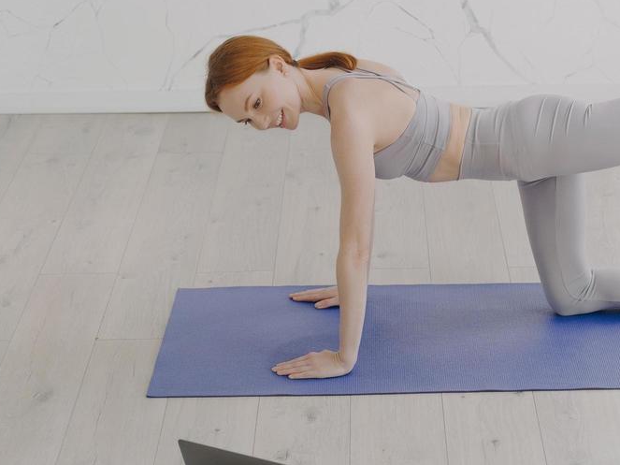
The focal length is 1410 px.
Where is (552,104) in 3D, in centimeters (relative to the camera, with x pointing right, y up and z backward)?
(47, 25, -268)

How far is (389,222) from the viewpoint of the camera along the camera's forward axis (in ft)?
11.3

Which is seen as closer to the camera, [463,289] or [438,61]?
[463,289]

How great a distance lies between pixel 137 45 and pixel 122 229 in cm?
83

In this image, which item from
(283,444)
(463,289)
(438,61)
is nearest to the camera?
(283,444)

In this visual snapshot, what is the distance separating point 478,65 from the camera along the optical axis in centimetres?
404

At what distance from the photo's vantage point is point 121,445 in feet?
8.62

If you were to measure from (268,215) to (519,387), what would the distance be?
101cm

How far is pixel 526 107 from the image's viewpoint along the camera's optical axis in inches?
106

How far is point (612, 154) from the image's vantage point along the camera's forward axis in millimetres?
2628

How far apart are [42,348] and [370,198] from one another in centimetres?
82

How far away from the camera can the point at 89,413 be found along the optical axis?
273 cm

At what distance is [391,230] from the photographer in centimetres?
340

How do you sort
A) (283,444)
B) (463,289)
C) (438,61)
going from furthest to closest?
(438,61), (463,289), (283,444)

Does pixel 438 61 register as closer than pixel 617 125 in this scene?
No

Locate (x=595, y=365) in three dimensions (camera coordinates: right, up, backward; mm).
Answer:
(561, -262, -2762)

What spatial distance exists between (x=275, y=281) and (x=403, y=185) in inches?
23.4

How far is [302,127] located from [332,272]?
92 centimetres

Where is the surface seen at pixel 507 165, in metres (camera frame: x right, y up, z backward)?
(0.38, 0.13, -2.70)

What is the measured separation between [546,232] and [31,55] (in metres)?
1.90

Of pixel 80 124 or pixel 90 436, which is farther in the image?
pixel 80 124

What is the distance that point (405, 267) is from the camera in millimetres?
3227

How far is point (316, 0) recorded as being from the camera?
401 cm
